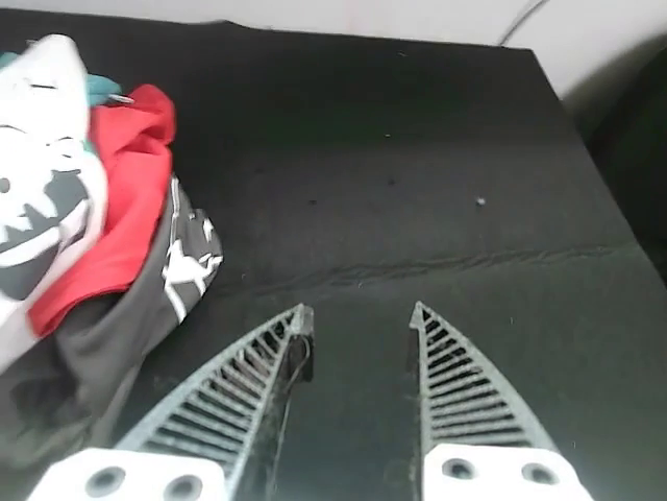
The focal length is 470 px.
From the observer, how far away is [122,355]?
29.2 cm

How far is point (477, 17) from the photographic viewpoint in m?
0.61

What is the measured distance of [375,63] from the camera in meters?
0.57

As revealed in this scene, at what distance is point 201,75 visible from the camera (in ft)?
1.61

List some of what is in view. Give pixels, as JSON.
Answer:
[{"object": "red shirt", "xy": [130, 199]}]

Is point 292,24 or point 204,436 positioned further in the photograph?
point 292,24

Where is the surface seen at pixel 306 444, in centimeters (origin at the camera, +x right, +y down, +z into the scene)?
(-1.6, 14.6, 34.7)

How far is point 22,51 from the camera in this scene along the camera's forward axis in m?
0.45

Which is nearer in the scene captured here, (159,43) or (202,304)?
(202,304)

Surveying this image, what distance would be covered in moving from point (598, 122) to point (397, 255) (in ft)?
2.17

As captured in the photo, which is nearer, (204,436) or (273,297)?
(204,436)

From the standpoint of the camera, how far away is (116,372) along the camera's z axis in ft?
0.95

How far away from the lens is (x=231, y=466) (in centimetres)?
8.2

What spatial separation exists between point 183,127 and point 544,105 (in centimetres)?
44.7

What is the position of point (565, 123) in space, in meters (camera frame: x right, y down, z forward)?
(0.300, -0.153, 0.602)

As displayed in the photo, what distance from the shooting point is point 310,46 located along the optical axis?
553mm

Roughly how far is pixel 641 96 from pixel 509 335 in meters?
0.57

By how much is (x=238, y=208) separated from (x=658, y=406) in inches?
16.87
